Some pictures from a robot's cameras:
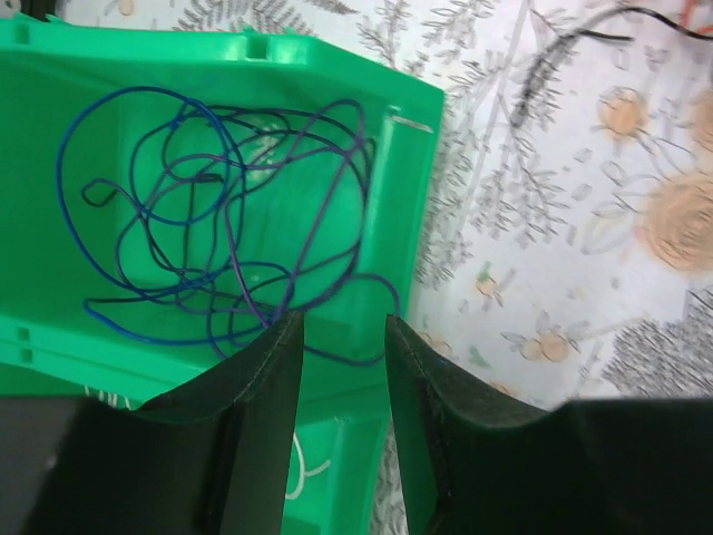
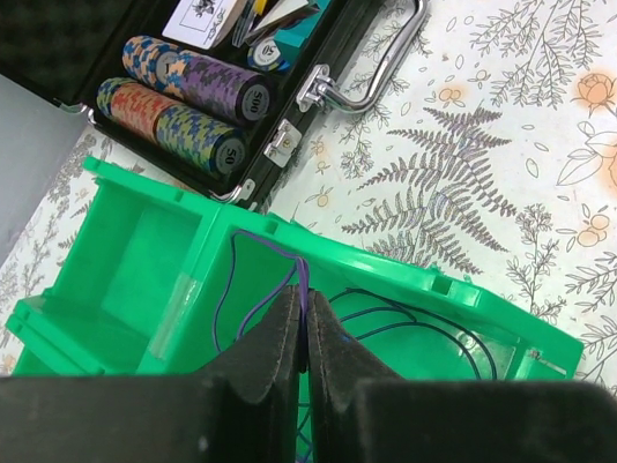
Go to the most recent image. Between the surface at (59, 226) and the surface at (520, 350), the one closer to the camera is the surface at (520, 350).
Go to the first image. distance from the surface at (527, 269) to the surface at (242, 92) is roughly 14.6 centimetres
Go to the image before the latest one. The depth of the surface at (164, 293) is 21.4 centimetres.
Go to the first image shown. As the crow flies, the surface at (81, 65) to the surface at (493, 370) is 21.6 centimetres.
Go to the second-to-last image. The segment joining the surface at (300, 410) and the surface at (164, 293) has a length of 9.9 centimetres.
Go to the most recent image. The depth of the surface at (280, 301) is 12.6 centimetres.
